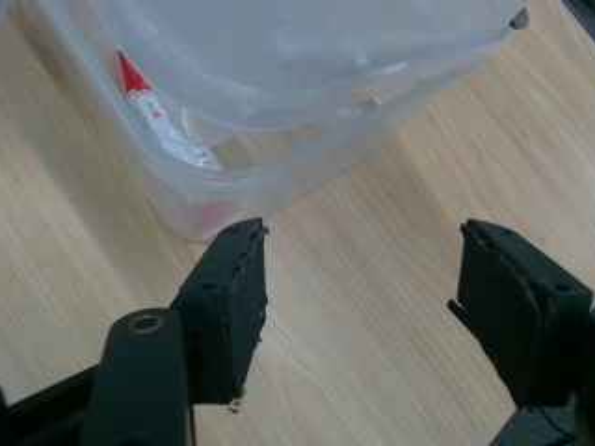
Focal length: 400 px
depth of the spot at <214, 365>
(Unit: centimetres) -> 7.5 centimetres
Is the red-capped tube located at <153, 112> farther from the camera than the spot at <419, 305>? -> no
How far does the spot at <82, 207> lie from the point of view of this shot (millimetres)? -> 224 millimetres
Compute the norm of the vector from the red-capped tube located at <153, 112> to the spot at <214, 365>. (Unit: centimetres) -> 17.7 centimetres
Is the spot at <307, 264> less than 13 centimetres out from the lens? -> no
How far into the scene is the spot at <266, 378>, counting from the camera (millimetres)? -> 225 millimetres
